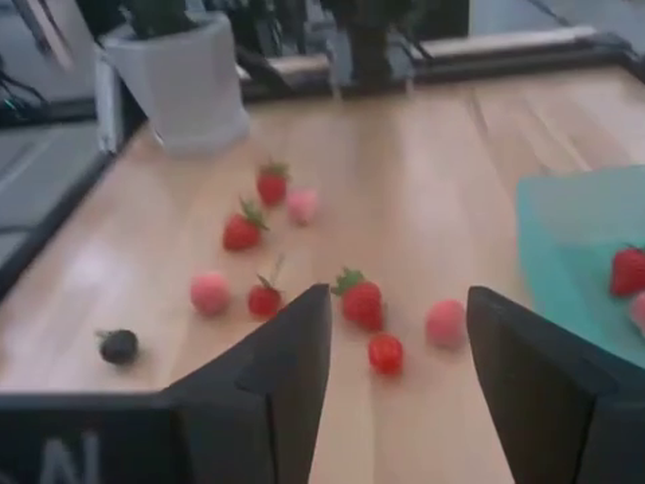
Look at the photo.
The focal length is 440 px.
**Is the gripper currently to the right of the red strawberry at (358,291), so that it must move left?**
yes

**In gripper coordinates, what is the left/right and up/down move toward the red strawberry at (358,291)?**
left: 14mm, then down: 89mm

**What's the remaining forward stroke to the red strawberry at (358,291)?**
188mm

